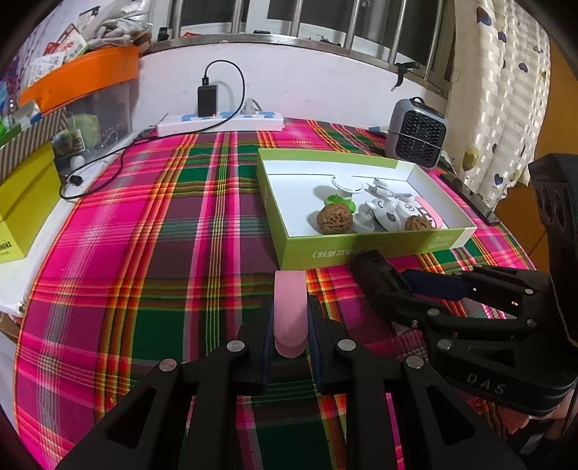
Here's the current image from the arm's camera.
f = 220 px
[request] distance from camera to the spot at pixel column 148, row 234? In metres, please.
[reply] Roughly 0.174 metres.
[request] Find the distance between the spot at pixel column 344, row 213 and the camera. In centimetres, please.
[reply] 18.4 centimetres from the camera.
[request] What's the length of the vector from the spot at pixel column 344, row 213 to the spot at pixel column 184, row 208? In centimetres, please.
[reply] Approximately 15.4 centimetres.
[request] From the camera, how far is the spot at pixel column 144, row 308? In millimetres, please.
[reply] About 128 millimetres from the camera.
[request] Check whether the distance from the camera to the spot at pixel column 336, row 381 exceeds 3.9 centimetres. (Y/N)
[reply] Y
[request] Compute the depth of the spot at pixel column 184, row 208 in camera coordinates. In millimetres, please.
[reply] Its depth is about 205 millimetres.
